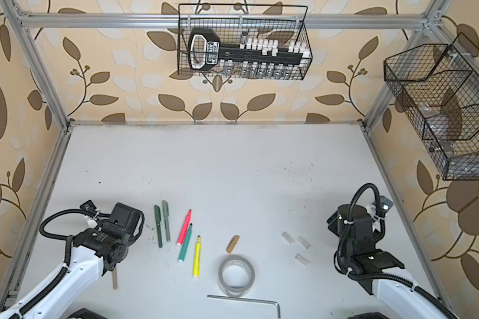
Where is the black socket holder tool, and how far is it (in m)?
(206, 52), 0.852 m
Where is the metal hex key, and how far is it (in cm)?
(247, 300), 82.3 cm
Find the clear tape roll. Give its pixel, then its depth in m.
(237, 275), 0.863 m
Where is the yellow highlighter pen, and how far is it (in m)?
(197, 258), 0.890 m
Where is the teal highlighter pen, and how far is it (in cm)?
(188, 234), 93.8 cm
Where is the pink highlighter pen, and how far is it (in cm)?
(181, 237), 92.4 cm
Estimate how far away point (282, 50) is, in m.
0.843
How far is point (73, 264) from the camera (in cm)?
54.0
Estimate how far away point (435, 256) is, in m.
0.926
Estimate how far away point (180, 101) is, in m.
1.185
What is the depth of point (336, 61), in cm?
105.0
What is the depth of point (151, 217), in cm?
97.3
